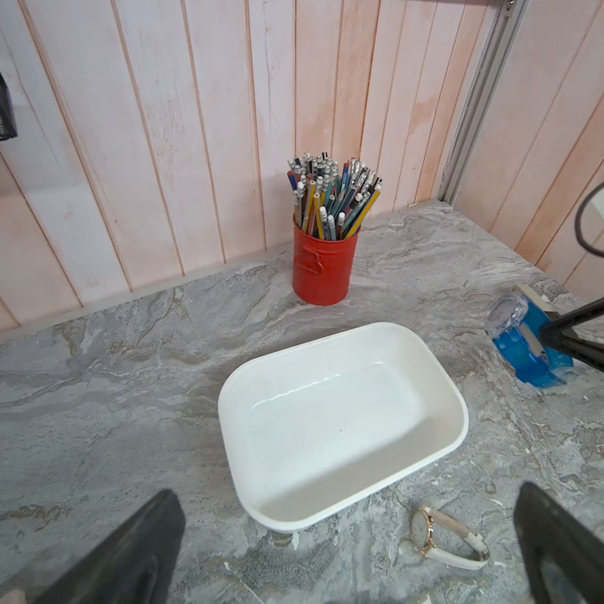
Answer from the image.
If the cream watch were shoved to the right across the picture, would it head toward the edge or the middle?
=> the edge
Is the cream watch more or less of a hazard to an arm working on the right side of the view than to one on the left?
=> more
